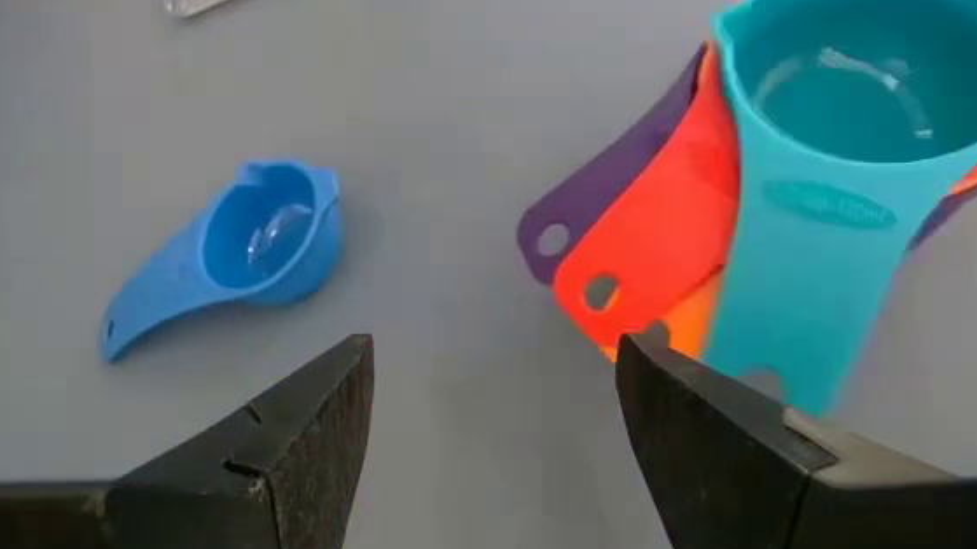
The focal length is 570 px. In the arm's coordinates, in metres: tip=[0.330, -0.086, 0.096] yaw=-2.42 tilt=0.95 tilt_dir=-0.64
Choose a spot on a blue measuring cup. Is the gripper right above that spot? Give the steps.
Blue measuring cup: pixel (867, 41)
Where the gripper would land: (560, 479)
Offset right in the image ≈ 0.107 m
Offset up in the image ≈ 0.105 m
Image right, in the arm's axes = (cos(yaw), sin(yaw)) = (cos(-2.42), sin(-2.42)) = (-0.751, -0.661)
Image up, in the arm's axes = (-sin(yaw), cos(yaw)) = (0.661, -0.751)
Move = offset right × image right + offset up × image up = 0.107 × (-0.751, -0.661) + 0.105 × (0.661, -0.751) = (-0.011, -0.150) m
Goal = tip + move = (0.330, -0.086) + (-0.011, -0.150) = (0.319, -0.236) m
Distance to move = √((-0.011)² + (-0.150)²) = 0.150 m
Lined up (within 0.02 m)? 0.150 ≥ 0.02, so no
